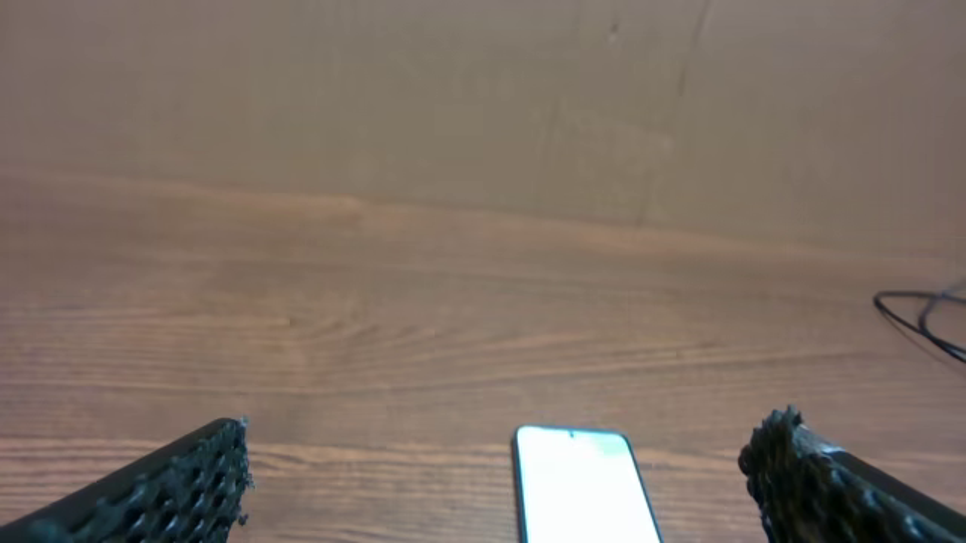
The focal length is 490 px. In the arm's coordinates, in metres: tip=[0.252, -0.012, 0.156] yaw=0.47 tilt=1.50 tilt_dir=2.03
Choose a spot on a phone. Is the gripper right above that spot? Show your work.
Phone: at (581, 495)
Where the gripper would land: below the image
Error right in the image ≈ 0.084 m
Error up in the image ≈ 0.112 m
Image right, in the arm's axes = (cos(yaw), sin(yaw)) = (cos(0.47), sin(0.47)) = (0.892, 0.453)
Image up, in the arm's axes = (-sin(yaw), cos(yaw)) = (-0.453, 0.892)
Move = error right × image right + error up × image up = 0.084 × (0.892, 0.453) + 0.112 × (-0.453, 0.892) = (0.024, 0.138) m
Target = tip + move = (0.252, -0.012) + (0.024, 0.138) = (0.276, 0.126) m
Distance to move = √(0.024² + 0.138²) = 0.140 m
Lined up (within 0.02 m)? 0.140 ≥ 0.02, so no
